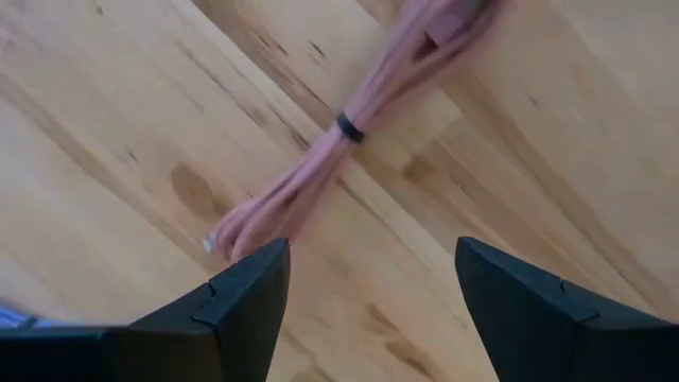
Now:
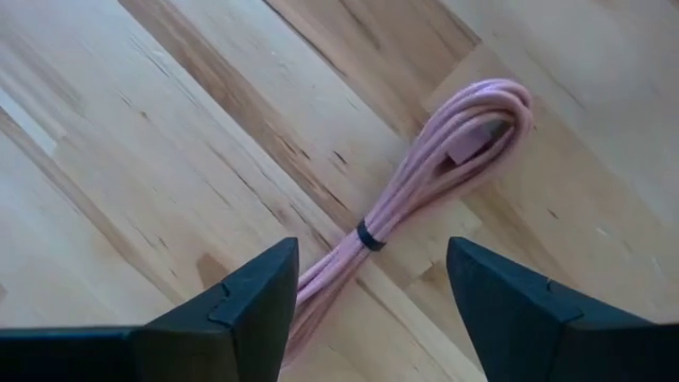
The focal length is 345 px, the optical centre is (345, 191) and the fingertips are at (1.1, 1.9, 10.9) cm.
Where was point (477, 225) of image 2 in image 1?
[457, 116]
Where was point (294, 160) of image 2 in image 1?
[270, 56]
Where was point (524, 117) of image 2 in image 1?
out of view
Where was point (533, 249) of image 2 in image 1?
[513, 140]
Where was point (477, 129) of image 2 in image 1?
[458, 5]
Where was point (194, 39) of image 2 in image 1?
out of view
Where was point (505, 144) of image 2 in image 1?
[486, 24]
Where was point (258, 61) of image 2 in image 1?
out of view
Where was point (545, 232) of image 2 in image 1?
[524, 119]
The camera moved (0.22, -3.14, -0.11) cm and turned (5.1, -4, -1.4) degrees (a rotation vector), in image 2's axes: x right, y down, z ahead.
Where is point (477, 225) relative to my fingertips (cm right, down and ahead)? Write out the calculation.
Match in image 1: (457, 116)
Lens distortion: small
With the camera's turn undone = (457, 116) rotated by (-5.1, 4, 1.4) degrees = (484, 149)
Shift in y = 149 − 225 = -76 px
Pixels from centre = 149 − 191 = -42 px
Depth = (focal length × move down − pixels from centre × move ahead) / shift = (345 × (-3.14) − (-42) × (-0.11)) / (-76) = (-1083.3 − 4.62) / (-76) = -1087.92 / (-76) = 14.3 cm
Right of the camera = (x − centre x) × depth / focal length = (477 − 345) × 14.3 / 345 = 5.5 cm
Down from the camera = (y − centre y) × depth / focal length = (225 − 191) × 14.3 / 345 = 1.4 cm
Offset = (right, down, depth) − fingertips = (5.5, 1.4, 14.3) − (1.1, 1.9, 10.9) = (4.4, -0.5, 3.4) cm
Is that point where the fingertips would close? no
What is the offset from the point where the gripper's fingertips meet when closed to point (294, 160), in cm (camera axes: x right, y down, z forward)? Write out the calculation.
Match in image 1: (270, 56)
Lens distortion: small
With the camera's turn undone = (270, 56) rotated by (-5.1, 4, 1.4) degrees = (300, 90)
Shift in y = 90 − 160 = -70 px
Pixels from centre = 90 − 191 = -101 px
Depth = (focal length × move down − pixels from centre × move ahead) / shift = (345 × (-3.14) − (-101) × (-0.11)) / (-70) = (-1083.3 − 11.11) / (-70) = -1094.41 / (-70) = 15.6 cm
Right of the camera = (x − centre x) × depth / focal length = (294 − 345) × 15.6 / 345 = -2.3 cm
Down from the camera = (y − centre y) × depth / focal length = (160 − 191) × 15.6 / 345 = -1.4 cm
Offset = (right, down, depth) − fingertips = (-2.3, -1.4, 15.6) − (1.1, 1.9, 10.9) = (-3.4, -3.3, 4.7) cm
Is that point where the fingertips would close? no
